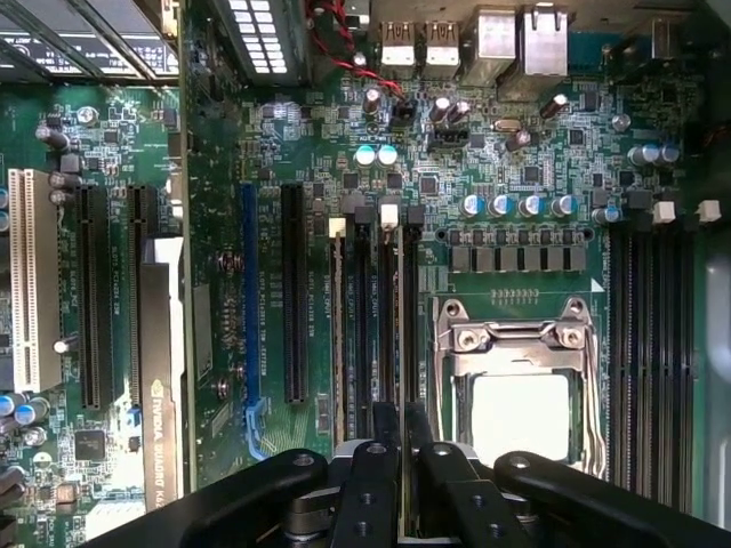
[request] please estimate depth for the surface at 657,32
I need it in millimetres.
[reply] Roughly 175 millimetres.
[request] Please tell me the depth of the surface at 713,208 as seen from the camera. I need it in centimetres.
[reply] I'd say 18 centimetres.
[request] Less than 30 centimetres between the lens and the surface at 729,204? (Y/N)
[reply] Y
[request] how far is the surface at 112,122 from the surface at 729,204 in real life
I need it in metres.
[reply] Around 0.26 metres, point to point.
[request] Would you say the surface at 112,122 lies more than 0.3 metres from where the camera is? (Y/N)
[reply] N
